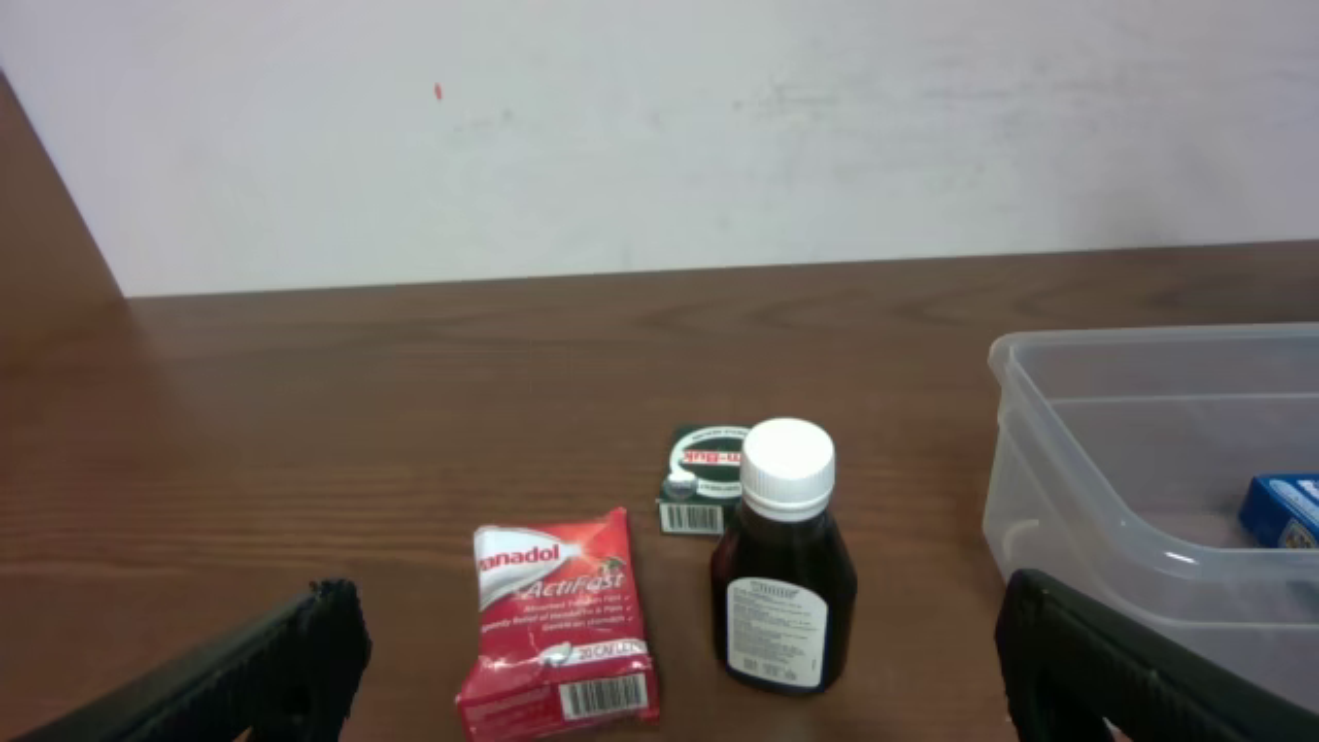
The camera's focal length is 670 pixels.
Query: Roughly how far is the container seen at (1146, 413) from the white cap seen at (786, 446) in the actual scene? Measure in cm.
Result: 19.9
Query: Which is nearer to us in this shot, the red Panadol pack seen at (561, 677) or the container seen at (1146, 413)?
Result: red Panadol pack
Query: Tell me the distance between the camera and the white cap seen at (786, 446). Measure in cm.
Result: 21.4
Query: Any idea how wide the white cap seen at (786, 446) is? Measure in cm.
Result: 2.9
